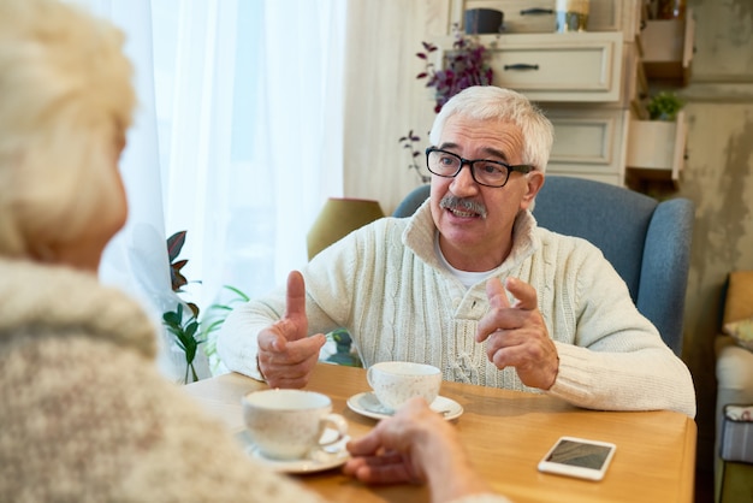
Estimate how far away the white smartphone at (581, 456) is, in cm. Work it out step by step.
Opposite edges: (546, 453), (609, 464)
Actual span across the line of sight ≈ 8.1 cm
Apparent span = √((609 − 546)² + (464 − 453)²) = 64 px
Focal length ≈ 790 px
Depth = focal length × actual span / apparent span = 790 × 8.1 / 64 = 100.0 cm
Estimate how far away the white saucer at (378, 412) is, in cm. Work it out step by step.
Opposite edges: (346, 404), (463, 410)
Actual span across the line of sight ≈ 17.5 cm
Apparent span = √((463 − 346)² + (410 − 404)²) = 117 px
Depth = focal length × actual span / apparent span = 790 × 17.5 / 117 = 118.2 cm
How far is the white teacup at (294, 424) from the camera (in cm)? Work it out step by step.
Opposite edges: (244, 424), (346, 424)
Actual span across the line of sight ≈ 11.3 cm
Apparent span = 346 − 244 = 102 px
Depth = focal length × actual span / apparent span = 790 × 11.3 / 102 = 87.5 cm
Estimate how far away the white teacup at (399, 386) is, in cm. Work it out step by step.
Opposite edges: (367, 380), (442, 380)
Actual span across the line of sight ≈ 10.6 cm
Apparent span = 442 − 367 = 75 px
Depth = focal length × actual span / apparent span = 790 × 10.6 / 75 = 111.7 cm
